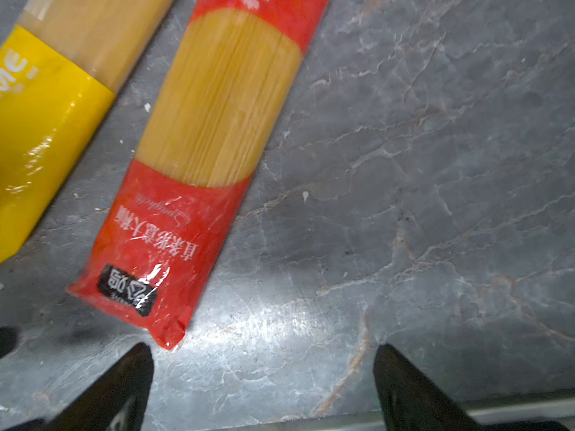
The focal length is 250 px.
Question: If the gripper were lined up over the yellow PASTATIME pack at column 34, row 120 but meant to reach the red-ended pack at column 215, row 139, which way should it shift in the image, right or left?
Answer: right

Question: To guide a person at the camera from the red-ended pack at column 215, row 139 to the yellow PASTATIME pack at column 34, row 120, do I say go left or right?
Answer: left

